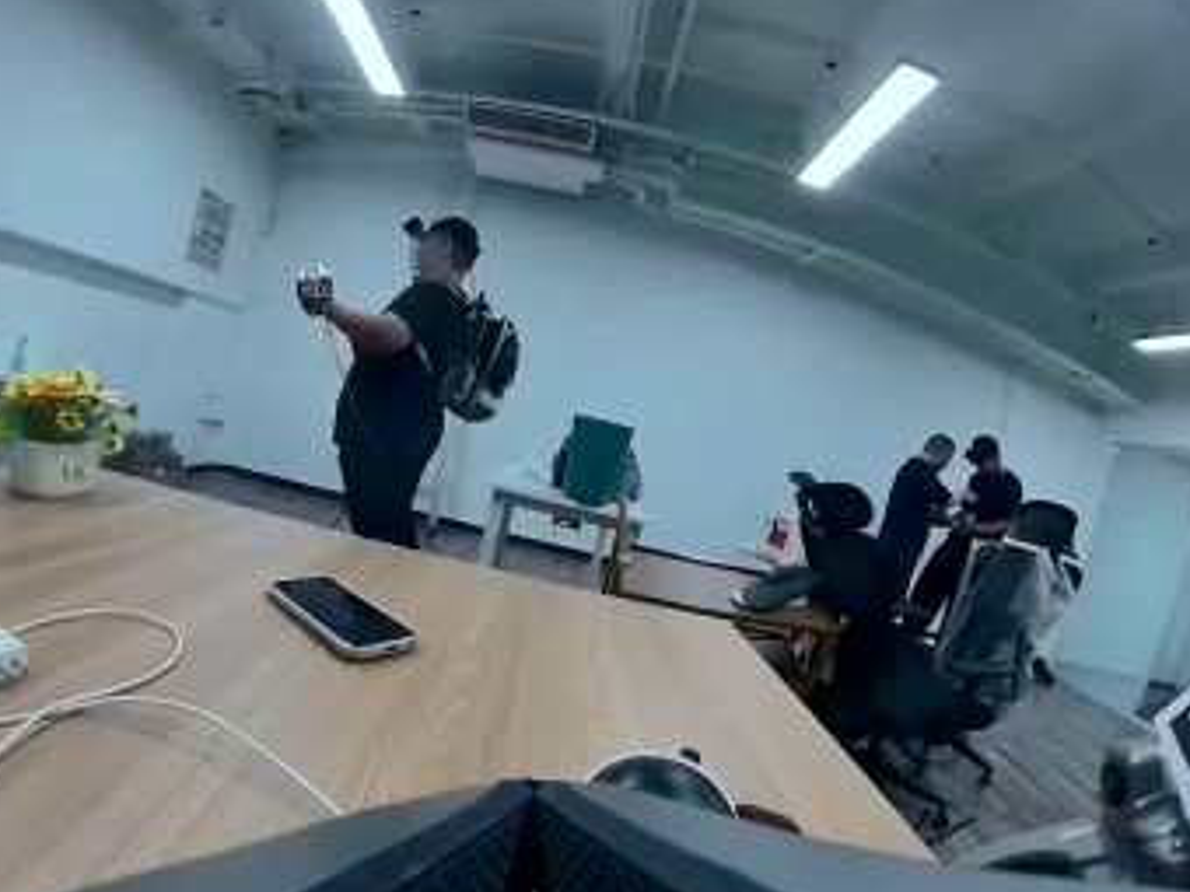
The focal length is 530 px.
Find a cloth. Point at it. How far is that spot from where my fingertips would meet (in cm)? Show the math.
Where the fingertips would meet: pixel (563, 771), depth ≈ 11.0 cm
Cloth: pixel (386, 400), depth ≈ 174.8 cm
Forward = object depth − fingertip depth = 174.8 − 11.0 = 163.8 cm
Right of the fingertips ≈ -48.6 cm
Down from the fingertips ≈ -49.2 cm
Total distance = √(forward² + right² + down²) = √(163.8² + (-48.6)² + (-49.2)²) = 177.8 cm
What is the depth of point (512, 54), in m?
2.859
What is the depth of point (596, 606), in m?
0.710
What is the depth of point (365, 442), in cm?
177.1
